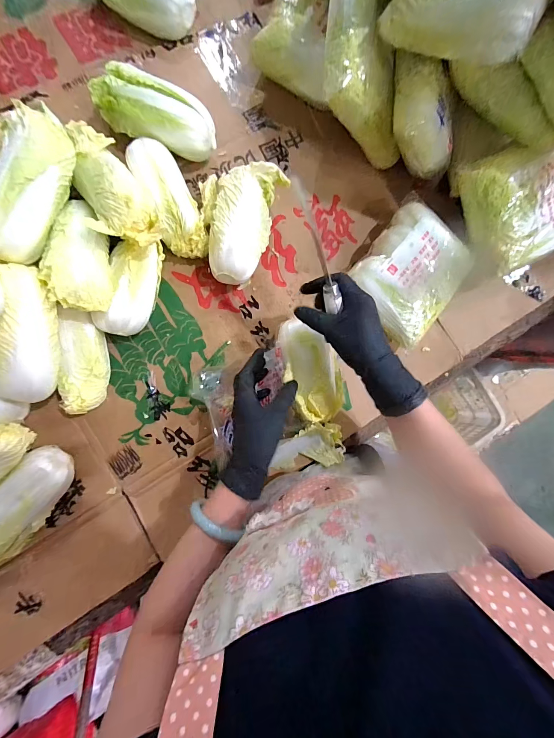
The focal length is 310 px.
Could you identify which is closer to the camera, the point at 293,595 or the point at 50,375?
the point at 293,595

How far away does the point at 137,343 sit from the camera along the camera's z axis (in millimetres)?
447

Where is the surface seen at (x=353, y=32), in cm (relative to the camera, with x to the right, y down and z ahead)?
(8.8, -38.7, 35.4)

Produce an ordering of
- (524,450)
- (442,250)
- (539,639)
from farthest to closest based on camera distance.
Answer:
1. (524,450)
2. (442,250)
3. (539,639)

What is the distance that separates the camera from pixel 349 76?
0.359 m

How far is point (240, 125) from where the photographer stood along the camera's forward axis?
0.481 m

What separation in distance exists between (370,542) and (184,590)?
206mm

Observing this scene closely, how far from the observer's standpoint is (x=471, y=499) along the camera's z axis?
0.303 m

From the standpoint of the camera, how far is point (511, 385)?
4.774ft

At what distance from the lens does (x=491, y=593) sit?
0.177 meters

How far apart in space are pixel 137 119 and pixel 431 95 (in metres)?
0.376

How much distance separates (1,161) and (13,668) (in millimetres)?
617

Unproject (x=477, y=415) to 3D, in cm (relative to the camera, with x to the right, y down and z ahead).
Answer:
(78.6, 18.2, 120.6)

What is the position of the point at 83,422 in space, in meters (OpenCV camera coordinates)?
(-0.272, 0.075, 0.433)

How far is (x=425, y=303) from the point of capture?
0.437 metres

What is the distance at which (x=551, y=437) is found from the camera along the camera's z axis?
153.2 centimetres

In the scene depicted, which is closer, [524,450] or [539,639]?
[539,639]

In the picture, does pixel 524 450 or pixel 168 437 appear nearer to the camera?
pixel 168 437

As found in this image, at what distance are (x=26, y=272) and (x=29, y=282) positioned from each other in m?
0.013

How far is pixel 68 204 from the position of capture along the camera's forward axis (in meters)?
0.378

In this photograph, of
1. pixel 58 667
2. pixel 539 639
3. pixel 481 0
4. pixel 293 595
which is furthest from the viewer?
pixel 58 667

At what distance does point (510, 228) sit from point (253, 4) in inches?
21.56

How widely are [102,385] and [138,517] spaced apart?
0.625 feet
